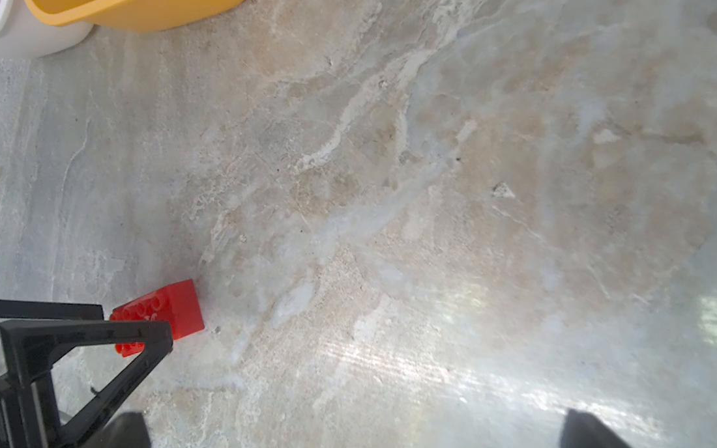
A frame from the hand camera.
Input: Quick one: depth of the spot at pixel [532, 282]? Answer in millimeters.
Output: 185 millimeters
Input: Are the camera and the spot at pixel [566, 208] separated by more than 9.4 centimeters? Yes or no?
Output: yes
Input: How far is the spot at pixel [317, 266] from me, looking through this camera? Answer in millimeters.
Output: 239 millimeters
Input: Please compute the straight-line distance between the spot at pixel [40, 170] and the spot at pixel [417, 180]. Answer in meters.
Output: 0.349 meters
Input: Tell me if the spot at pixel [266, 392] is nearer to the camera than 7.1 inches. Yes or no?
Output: no
